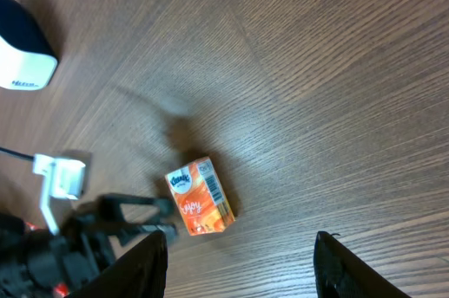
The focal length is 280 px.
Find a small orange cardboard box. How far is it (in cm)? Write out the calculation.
Location: (194, 184)
Edge pixels: (186, 165), (214, 231)
Apparent span = sqrt((214 - 186)^2 + (231 - 165)^2) = 72 px
Actual span ≈ 7.3 cm
Distance from the camera = focal length * actual span / apparent span = 280 * 7.3 / 72 = 28.4 cm
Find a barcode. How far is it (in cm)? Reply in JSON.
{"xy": [211, 179], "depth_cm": 28.5}
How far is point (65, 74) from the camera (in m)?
0.405
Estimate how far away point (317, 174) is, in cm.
23.6
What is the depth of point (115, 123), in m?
0.369
